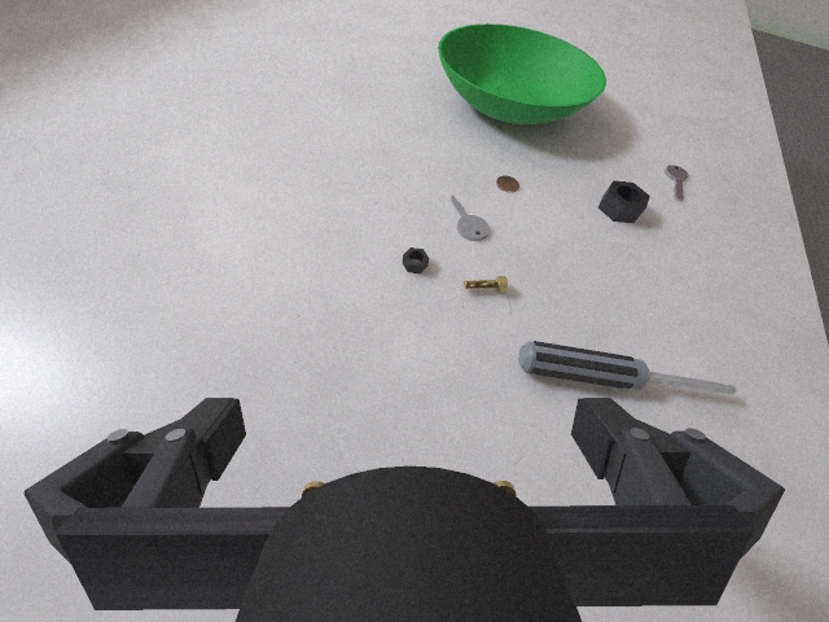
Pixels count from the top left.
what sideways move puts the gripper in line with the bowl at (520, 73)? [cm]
right by 12.8cm
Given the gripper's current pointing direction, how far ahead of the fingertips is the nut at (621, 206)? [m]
0.206m
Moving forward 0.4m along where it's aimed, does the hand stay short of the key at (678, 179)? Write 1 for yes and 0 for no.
0
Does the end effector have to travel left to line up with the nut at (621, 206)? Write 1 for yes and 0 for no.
0
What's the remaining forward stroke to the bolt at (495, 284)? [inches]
5.3in
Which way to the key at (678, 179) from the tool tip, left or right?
right
